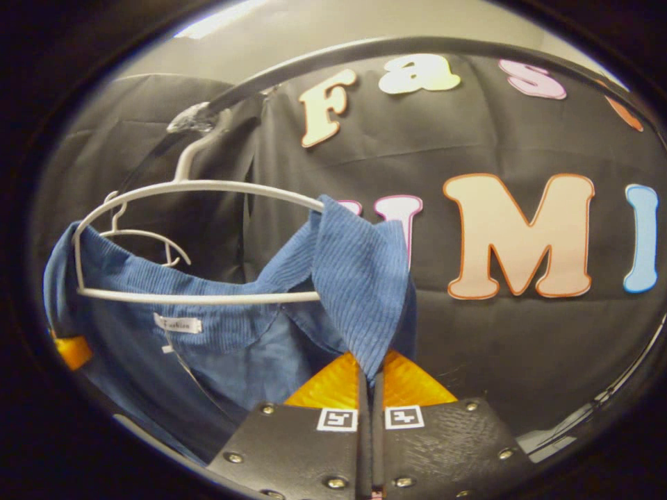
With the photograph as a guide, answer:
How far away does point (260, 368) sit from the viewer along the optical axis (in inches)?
6.00

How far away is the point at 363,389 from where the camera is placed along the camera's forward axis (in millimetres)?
84

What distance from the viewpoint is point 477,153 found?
36.6 cm

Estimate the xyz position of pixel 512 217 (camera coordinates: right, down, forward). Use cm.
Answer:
(34.9, -7.7, 33.1)

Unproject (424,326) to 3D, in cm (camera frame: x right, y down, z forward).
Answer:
(20.6, 20.1, 45.3)

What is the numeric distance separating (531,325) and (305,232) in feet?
1.598

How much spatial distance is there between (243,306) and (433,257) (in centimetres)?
41.0

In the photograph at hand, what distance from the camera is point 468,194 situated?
0.385 metres

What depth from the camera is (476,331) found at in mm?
379

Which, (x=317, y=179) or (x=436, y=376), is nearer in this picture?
(x=436, y=376)

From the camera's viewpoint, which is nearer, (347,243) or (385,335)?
(385,335)

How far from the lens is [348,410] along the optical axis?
6.3 centimetres

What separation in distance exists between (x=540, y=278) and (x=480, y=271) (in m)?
0.140

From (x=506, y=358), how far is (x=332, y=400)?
49.5cm

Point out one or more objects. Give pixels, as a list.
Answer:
- empty hanger [144,239]

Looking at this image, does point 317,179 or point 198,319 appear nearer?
point 198,319

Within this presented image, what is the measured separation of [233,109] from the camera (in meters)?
0.696

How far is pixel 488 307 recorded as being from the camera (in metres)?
0.367
